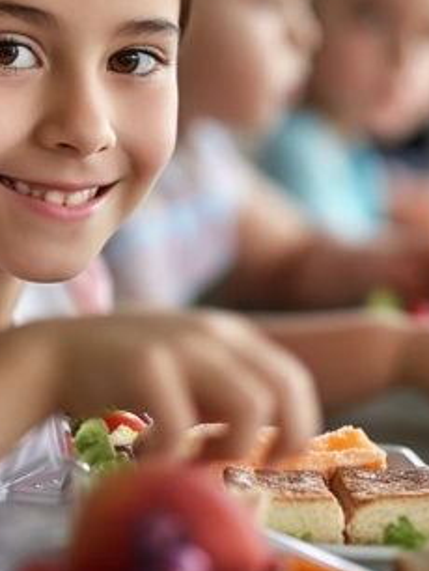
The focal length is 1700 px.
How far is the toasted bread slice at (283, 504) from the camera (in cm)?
63.2
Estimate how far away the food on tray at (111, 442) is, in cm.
61.9
